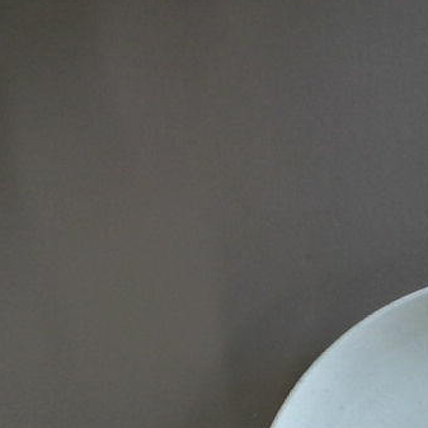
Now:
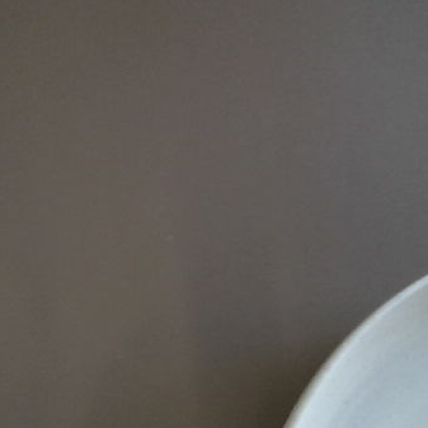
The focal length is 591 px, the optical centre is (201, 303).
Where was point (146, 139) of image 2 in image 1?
[243, 179]
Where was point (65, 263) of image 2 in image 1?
[186, 273]
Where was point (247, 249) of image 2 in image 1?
[321, 260]
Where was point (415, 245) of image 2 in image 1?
out of view
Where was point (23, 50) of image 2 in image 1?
[152, 118]
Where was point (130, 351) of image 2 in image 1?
[235, 337]
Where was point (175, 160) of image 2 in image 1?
[266, 195]
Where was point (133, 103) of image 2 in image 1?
[233, 153]
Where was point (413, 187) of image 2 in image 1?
out of view
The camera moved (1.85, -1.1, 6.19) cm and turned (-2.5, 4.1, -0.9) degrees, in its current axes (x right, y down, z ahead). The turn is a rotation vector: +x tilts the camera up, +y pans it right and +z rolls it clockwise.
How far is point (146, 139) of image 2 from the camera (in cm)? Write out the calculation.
In image 1: (243, 179)
Lens distortion: small
Corrected for the turn = (243, 179) rotated by (2.5, -4.1, 0.9) degrees = (203, 153)
Disparity in x = 203 - 146 = 57 px
Pixels from centre = 203 - 201 = 2 px
Depth = (focal length * move right - pixels from centre * move ahead) / disparity = (591 * 1.85 - 2 * 6.19) / 57 = (1093.35 - 12.38) / 57 = 1080.97 / 57 = 19.0 cm
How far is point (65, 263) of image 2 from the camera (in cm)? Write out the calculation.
In image 1: (186, 273)
Lens distortion: small
Corrected for the turn = (186, 273) rotated by (2.5, -4.1, 0.9) degrees = (144, 246)
Disparity in x = 144 - 65 = 79 px
Pixels from centre = 144 - 201 = -57 px
Depth = (focal length * move right - pixels from centre * move ahead) / disparity = (591 * 1.85 - (-57) * 6.19) / 79 = (1093.35 - (-352.83)) / 79 = 1446.18 / 79 = 18.3 cm
